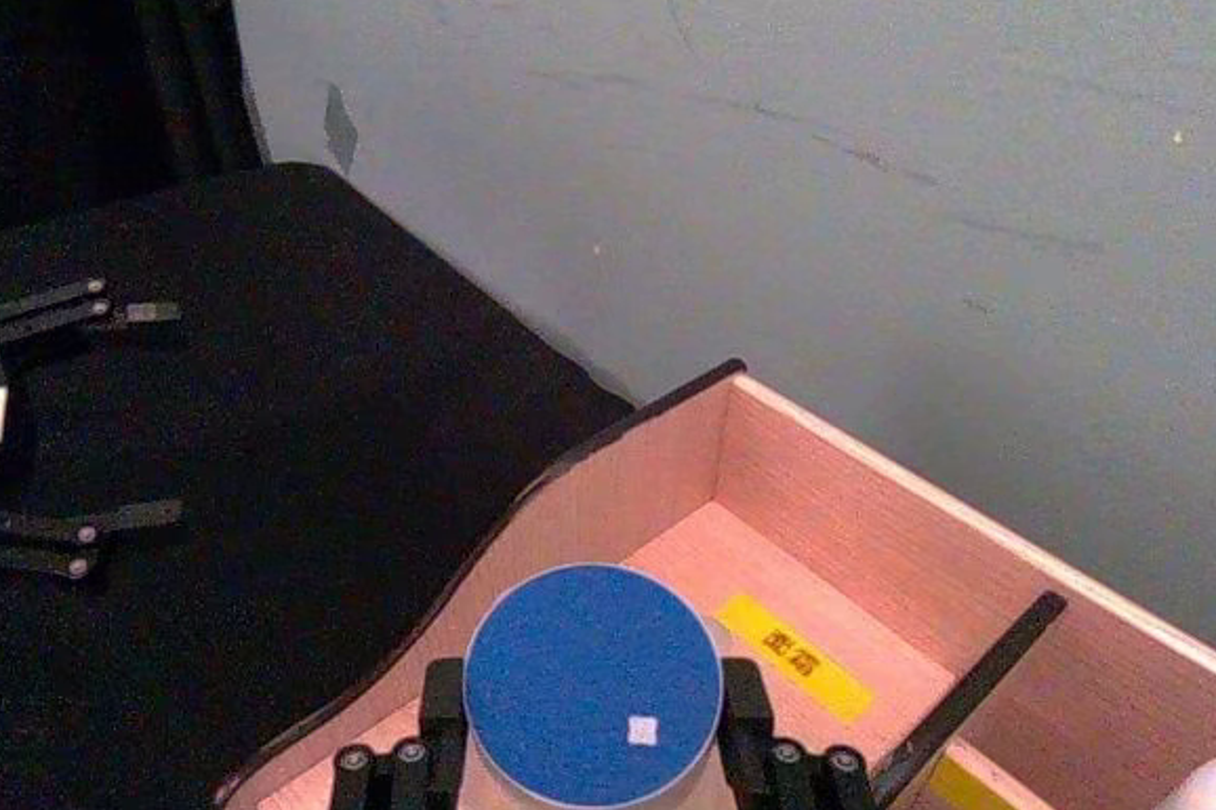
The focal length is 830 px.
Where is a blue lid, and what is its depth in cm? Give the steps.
Pixel: (594, 674)
Endpoints: (465, 686), (720, 686)
Size in the image = 720 - 465 = 255 px
Actual size: about 4.5 cm
Distance from the camera = focal length * actual size / size in the image = 830 * 4.5 / 255 = 14.6 cm
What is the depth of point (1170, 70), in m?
0.20
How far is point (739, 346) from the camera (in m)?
0.38
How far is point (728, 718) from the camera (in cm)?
14.7
